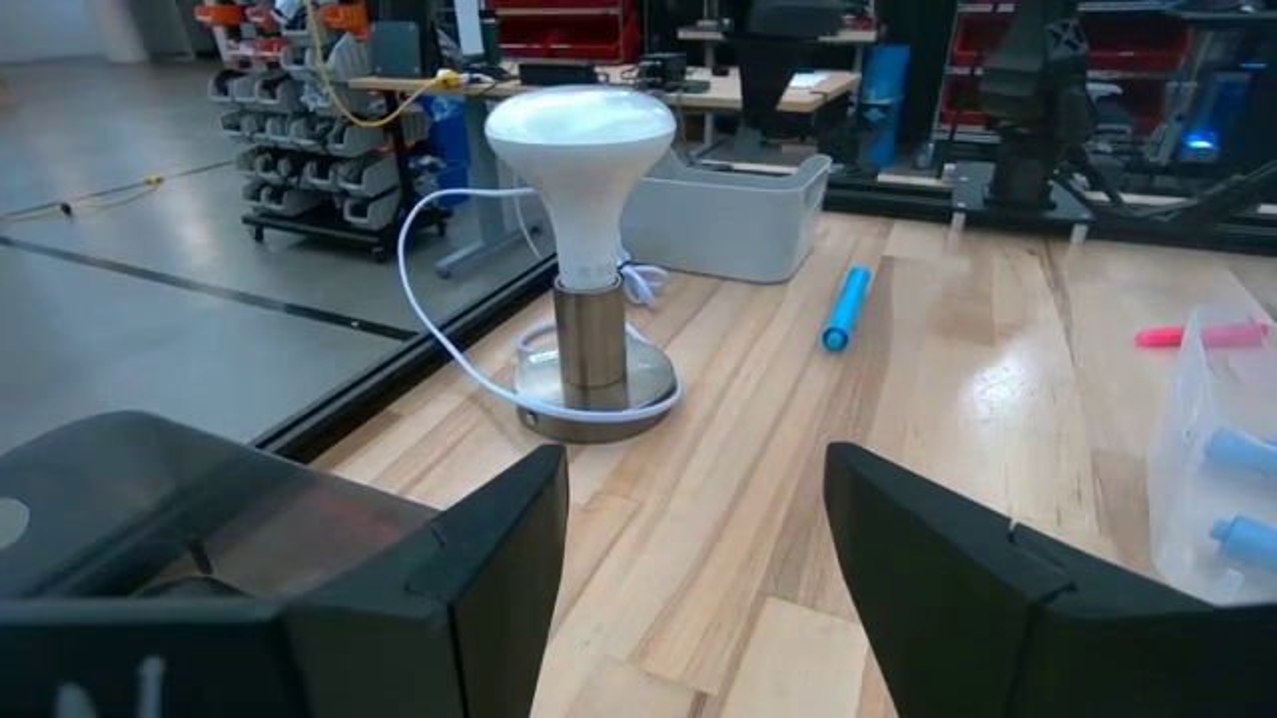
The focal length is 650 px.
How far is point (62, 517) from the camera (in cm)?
24.1
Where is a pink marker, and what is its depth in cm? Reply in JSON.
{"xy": [1230, 336], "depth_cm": 45.3}
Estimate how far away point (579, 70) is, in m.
2.237
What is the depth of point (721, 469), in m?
0.343
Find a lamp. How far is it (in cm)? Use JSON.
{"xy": [579, 138], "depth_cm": 29.2}
